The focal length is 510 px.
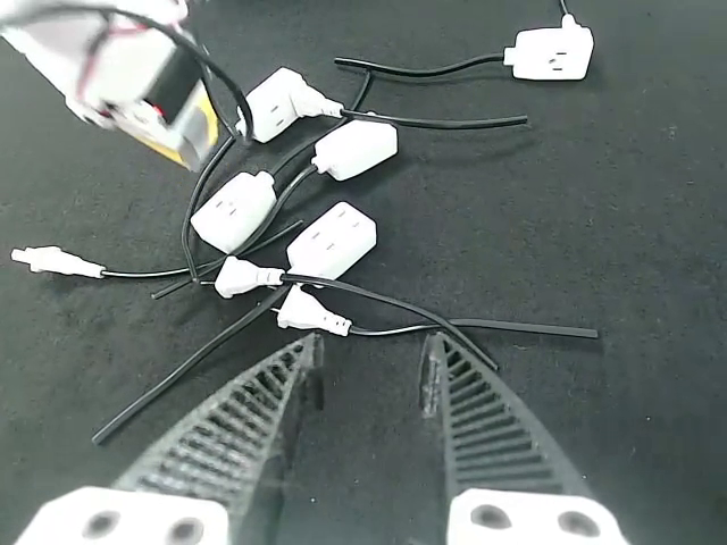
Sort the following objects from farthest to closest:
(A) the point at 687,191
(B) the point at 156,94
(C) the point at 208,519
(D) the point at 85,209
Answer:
(D) the point at 85,209 → (A) the point at 687,191 → (B) the point at 156,94 → (C) the point at 208,519

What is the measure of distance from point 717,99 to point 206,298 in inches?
13.59

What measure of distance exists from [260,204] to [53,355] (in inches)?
5.73

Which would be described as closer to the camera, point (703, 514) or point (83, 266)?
point (703, 514)

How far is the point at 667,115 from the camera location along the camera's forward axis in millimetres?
330

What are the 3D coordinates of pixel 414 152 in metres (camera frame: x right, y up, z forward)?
(0.037, 0.075, 0.341)

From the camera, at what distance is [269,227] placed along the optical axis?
0.323 m

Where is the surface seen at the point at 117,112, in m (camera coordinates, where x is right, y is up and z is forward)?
(-0.102, 0.066, 0.221)

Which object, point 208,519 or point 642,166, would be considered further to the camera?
point 642,166

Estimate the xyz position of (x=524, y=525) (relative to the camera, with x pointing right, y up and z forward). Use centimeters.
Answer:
(2.7, -4.1, 8.3)

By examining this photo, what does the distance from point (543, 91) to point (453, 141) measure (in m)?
0.075

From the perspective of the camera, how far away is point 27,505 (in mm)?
255

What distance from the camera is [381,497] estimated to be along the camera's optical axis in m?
0.238

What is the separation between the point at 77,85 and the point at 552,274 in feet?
0.805

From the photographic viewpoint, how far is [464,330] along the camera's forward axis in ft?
0.892

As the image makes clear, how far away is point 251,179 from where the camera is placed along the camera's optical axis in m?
0.323

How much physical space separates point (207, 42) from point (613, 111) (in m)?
0.318

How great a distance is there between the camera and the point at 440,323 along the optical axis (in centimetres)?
27.1

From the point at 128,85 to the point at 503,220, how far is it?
0.208 meters

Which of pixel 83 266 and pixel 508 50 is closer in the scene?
pixel 83 266

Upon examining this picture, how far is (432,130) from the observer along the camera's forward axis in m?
0.349

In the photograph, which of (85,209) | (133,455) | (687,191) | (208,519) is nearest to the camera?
(208,519)

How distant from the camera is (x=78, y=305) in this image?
30.9 centimetres
